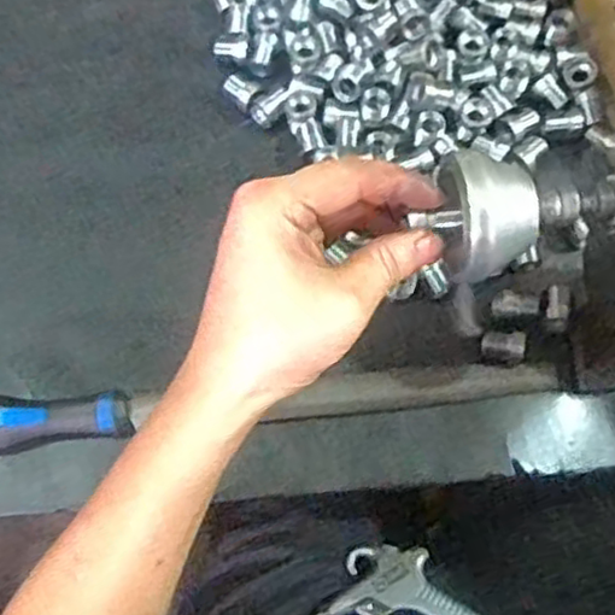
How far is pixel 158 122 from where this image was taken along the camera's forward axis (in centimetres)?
54.4

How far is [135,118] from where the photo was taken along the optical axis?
54.5cm

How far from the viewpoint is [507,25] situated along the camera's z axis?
56.0 cm

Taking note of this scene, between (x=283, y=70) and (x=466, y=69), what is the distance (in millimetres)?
120

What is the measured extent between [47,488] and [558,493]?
33.6 cm

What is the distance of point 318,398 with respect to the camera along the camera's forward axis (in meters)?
0.47

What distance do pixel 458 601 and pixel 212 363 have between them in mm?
321

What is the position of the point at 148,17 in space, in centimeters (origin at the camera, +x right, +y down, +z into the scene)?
(-11.5, -21.0, 58.4)

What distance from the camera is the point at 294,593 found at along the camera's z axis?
55.8 centimetres

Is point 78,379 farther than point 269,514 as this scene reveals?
No

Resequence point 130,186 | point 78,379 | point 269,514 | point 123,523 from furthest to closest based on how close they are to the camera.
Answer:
point 269,514
point 130,186
point 78,379
point 123,523

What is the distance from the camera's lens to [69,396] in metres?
0.46

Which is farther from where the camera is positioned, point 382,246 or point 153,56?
point 153,56

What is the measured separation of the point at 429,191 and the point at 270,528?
33.7 cm

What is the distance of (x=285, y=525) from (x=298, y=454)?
13.3 cm

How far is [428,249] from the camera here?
1.082ft

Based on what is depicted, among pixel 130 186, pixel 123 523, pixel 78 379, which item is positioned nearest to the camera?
pixel 123 523

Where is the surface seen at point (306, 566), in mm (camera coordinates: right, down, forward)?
(0, 186, 567)

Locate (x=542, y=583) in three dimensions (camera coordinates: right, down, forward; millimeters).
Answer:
(154, 182, 531)

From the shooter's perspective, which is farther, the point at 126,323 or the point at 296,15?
the point at 296,15

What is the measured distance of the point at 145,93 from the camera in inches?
21.84

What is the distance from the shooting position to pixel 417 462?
0.47 m

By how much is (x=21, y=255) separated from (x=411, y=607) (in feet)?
1.14
